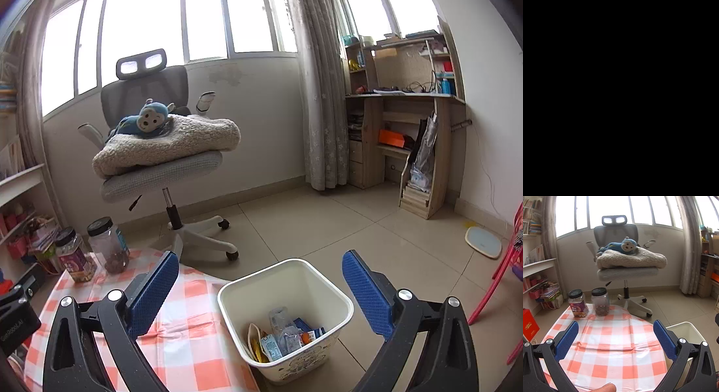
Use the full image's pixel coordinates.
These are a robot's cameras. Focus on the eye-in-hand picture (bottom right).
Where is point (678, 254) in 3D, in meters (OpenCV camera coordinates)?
(0.967, -0.663, 1.226)

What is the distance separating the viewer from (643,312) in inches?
39.35

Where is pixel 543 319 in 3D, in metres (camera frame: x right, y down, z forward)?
(-1.061, 0.354, 0.906)

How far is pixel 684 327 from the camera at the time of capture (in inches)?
16.77

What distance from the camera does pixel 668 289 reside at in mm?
1455

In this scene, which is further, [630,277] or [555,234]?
[555,234]

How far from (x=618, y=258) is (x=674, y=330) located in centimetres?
56.0

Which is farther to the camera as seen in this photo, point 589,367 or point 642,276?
point 642,276

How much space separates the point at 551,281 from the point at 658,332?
1.59 metres

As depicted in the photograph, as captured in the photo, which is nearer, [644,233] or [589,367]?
[589,367]

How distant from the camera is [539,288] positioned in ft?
3.34

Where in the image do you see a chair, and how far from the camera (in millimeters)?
(627,274), 603 millimeters

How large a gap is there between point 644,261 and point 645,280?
0.84 metres

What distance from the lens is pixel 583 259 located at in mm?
1232

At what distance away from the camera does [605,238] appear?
0.92 metres

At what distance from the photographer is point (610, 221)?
0.87 metres

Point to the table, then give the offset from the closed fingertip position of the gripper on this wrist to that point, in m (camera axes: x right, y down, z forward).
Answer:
(611, 346), offset (-0.030, 0.194, 0.228)

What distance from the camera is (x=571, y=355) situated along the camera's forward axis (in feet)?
0.98

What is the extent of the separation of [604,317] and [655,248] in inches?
48.44
